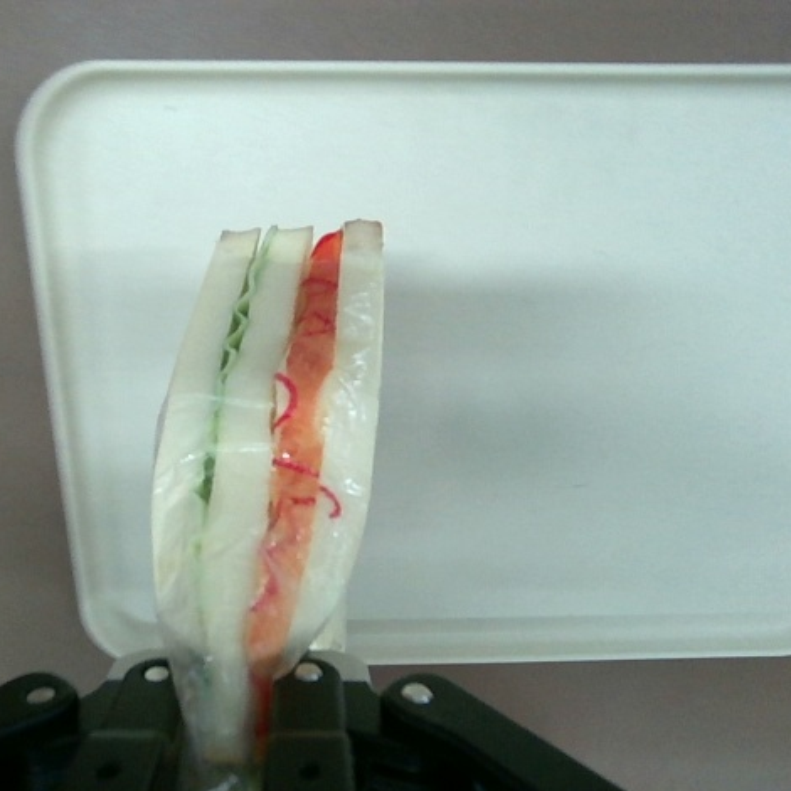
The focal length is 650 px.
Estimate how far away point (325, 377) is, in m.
0.148
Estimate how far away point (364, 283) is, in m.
0.167
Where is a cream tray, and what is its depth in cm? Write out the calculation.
Location: (566, 337)
Endpoints: (425, 64), (425, 662)
Span in pixels = 662 - 64 = 598 px
Actual span ~ 27.3 cm
Depth = focal length * actual span / span in pixels = 650 * 27.3 / 598 = 29.7 cm
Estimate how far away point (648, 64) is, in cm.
24.2
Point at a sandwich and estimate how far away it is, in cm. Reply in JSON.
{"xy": [271, 488], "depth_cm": 13.8}
